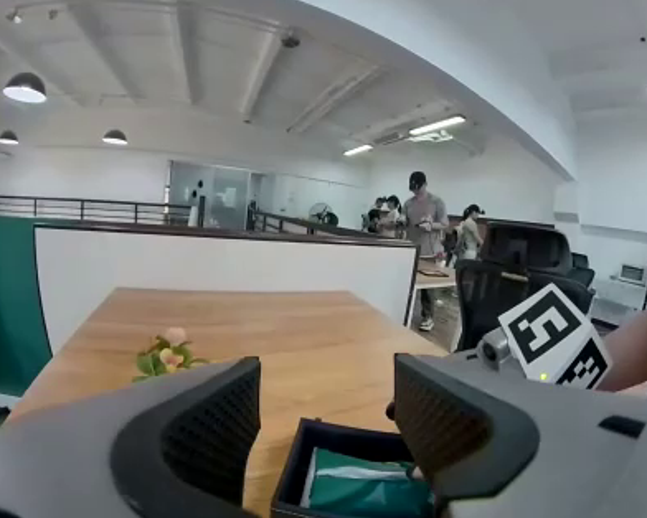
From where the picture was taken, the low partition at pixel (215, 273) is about 97.5 centimeters away.
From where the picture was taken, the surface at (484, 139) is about 397.5 centimeters away.
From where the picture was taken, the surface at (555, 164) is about 232.3 centimeters away.
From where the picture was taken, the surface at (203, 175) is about 562.7 centimeters away.
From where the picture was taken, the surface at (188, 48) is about 304.1 centimeters away.
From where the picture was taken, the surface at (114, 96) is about 382.5 centimeters away.
